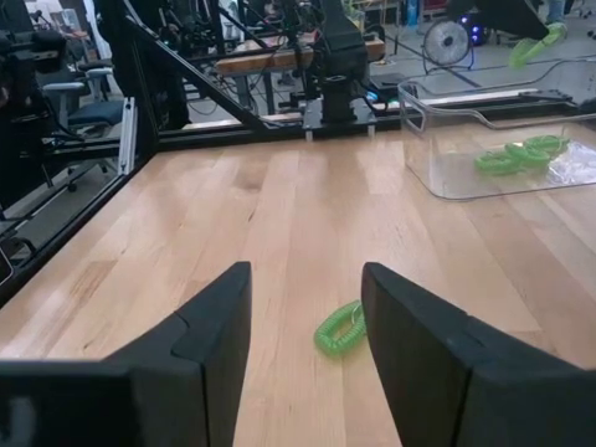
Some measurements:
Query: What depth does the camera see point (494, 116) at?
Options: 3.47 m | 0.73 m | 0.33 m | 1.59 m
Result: 0.73 m
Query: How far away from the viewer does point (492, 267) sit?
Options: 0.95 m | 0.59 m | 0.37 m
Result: 0.37 m
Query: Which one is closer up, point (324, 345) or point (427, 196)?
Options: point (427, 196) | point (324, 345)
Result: point (324, 345)
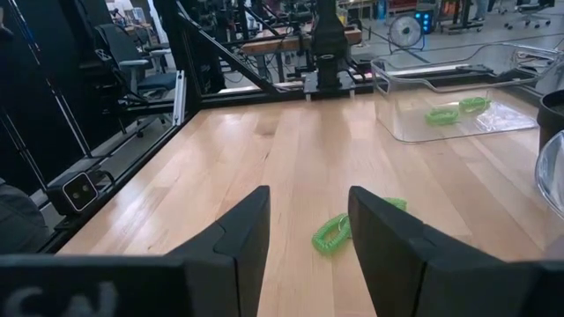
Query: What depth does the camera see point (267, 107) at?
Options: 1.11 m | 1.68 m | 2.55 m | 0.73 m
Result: 0.73 m
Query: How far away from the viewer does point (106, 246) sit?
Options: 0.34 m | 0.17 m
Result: 0.34 m
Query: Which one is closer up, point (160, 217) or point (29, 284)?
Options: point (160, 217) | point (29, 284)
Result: point (29, 284)
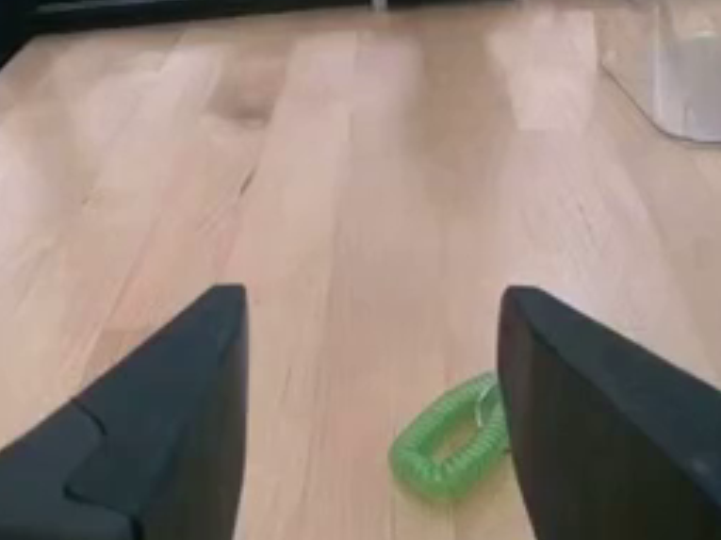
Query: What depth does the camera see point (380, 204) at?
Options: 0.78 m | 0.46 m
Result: 0.46 m
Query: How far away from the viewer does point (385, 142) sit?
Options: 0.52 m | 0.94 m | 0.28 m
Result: 0.52 m
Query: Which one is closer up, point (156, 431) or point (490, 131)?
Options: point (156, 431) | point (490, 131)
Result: point (156, 431)
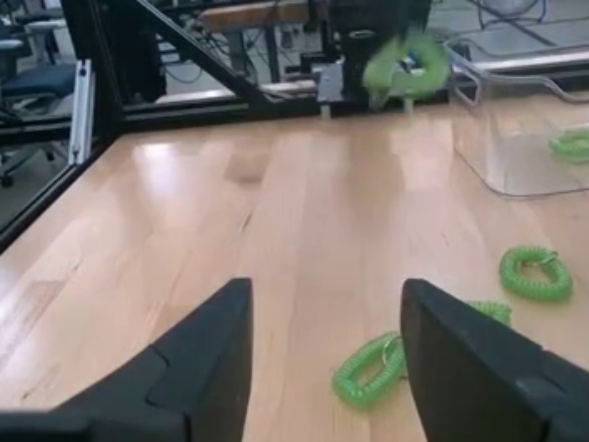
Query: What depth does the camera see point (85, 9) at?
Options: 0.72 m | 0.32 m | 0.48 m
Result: 0.72 m
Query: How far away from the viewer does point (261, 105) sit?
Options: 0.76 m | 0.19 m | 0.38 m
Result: 0.76 m
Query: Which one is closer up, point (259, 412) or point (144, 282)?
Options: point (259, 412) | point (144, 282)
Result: point (259, 412)
